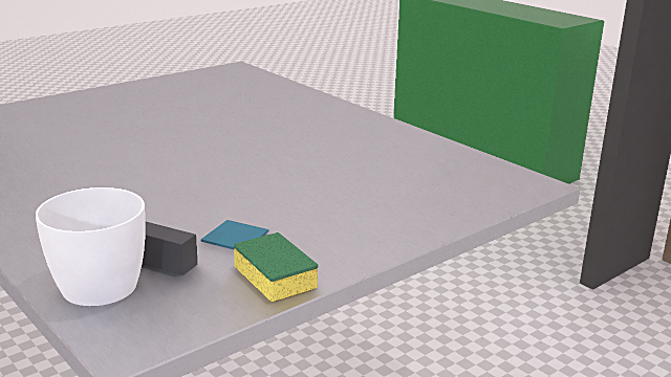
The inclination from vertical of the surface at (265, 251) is 90°.
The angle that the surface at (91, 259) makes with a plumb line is 6°.
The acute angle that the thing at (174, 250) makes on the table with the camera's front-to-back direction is 65°.
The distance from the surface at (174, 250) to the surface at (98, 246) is 0.130 m.
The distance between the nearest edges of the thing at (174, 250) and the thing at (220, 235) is 0.058 m.
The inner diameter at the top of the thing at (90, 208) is 0.123 m.
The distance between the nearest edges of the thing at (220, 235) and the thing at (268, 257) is 0.030 m.
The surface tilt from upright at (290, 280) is 1°.
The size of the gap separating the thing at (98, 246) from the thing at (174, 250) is 0.014 m.
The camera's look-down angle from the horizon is 24°.
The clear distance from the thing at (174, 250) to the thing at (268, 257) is 0.050 m.
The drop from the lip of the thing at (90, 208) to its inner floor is 0.103 m.
